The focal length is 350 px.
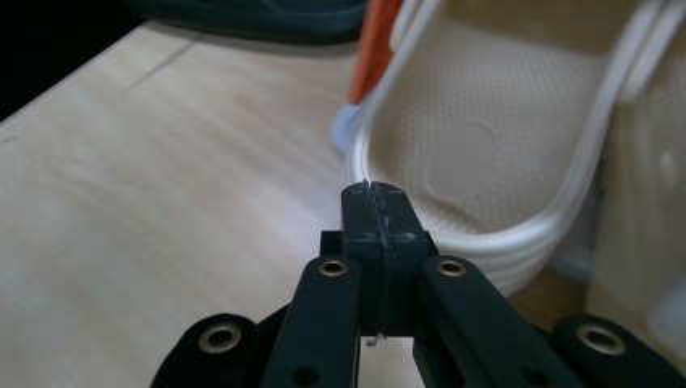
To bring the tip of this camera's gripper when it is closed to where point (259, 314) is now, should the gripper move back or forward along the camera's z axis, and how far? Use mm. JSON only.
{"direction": "forward", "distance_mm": 48}

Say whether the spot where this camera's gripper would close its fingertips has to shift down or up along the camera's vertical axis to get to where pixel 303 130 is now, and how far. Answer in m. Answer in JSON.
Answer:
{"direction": "up", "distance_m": 0.046}

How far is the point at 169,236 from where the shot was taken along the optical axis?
193 mm

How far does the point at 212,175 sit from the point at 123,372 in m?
0.108

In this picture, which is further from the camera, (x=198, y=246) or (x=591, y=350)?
(x=198, y=246)

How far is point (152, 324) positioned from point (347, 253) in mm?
136

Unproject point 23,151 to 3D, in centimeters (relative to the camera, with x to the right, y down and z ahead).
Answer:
(-23.3, -3.1, 25.6)

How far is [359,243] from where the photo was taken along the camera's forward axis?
0.080 metres

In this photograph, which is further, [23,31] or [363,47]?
[23,31]

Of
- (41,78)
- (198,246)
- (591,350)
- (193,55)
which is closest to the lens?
(591,350)

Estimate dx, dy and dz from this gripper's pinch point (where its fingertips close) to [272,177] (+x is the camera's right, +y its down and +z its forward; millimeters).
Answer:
(-49, -16, 89)

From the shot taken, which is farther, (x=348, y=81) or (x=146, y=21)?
(x=146, y=21)

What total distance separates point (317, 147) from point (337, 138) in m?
0.019

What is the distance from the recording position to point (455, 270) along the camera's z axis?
0.074 meters

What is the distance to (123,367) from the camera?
15.9cm

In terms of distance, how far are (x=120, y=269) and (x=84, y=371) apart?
0.161ft

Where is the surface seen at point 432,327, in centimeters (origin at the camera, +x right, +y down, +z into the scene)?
(1.8, 2.7, 7.1)

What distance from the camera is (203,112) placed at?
0.798ft

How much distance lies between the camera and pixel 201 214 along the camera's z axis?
7.75 inches

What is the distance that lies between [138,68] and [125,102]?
0.131 ft

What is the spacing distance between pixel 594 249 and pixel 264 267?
5.70 inches

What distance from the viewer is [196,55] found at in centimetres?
28.1

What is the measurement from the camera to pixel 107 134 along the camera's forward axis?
9.80 inches

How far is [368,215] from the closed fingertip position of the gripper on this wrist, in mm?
22

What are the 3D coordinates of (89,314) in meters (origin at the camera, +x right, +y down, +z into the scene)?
(-0.127, 0.061, 0.176)

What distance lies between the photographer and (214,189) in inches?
8.05

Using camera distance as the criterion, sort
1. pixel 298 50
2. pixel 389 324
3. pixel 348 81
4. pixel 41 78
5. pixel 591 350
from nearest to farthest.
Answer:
1. pixel 591 350
2. pixel 389 324
3. pixel 348 81
4. pixel 298 50
5. pixel 41 78
